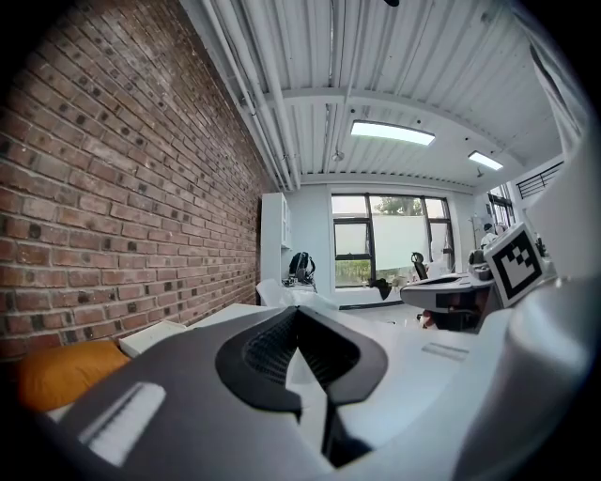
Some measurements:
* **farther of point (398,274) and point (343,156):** Point (398,274).
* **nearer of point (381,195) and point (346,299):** Point (346,299).
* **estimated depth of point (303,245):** 2.86 meters.
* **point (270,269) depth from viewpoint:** 1.58 meters.
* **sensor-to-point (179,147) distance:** 0.53 meters.
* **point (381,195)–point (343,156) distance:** 2.02 meters.
